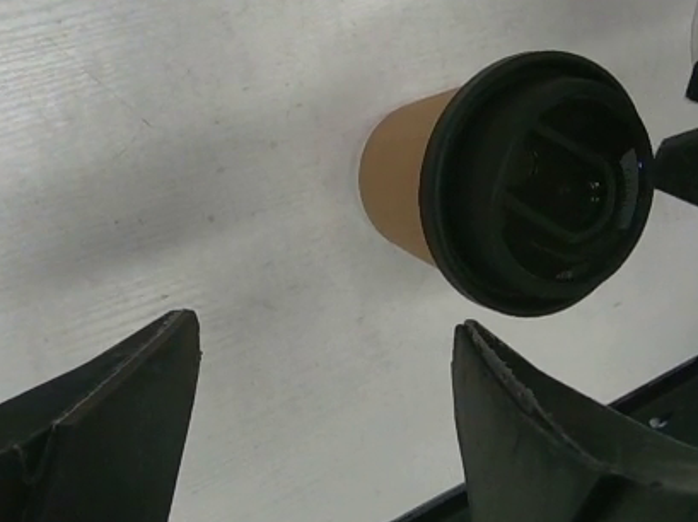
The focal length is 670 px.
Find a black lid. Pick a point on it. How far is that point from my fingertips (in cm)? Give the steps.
Where the fingertips would meet: at (321, 332), depth ≈ 14.9 cm
Black lid: at (536, 174), depth ≈ 21.2 cm
Forward = object depth − fingertip depth = 21.2 − 14.9 = 6.3 cm
Right of the fingertips ≈ 6.6 cm
Down from the fingertips ≈ -4.2 cm
Straight-line distance = √(forward² + right² + down²) = √(6.3² + 6.6² + (-4.2)²) = 10.0 cm
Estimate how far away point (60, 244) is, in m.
0.25
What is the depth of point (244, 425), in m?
0.29
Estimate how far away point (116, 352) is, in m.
0.12
